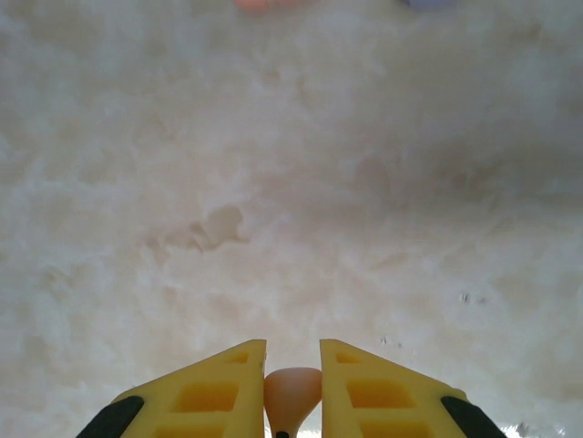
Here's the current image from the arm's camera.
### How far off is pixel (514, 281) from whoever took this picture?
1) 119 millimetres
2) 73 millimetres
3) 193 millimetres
3) 193 millimetres

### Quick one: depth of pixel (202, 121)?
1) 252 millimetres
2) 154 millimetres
1) 252 millimetres

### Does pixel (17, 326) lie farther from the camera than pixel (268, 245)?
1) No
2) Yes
2) Yes

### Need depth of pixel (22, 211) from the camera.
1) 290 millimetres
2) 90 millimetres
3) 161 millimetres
1) 290 millimetres

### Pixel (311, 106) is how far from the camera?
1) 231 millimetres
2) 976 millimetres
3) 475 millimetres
1) 231 millimetres

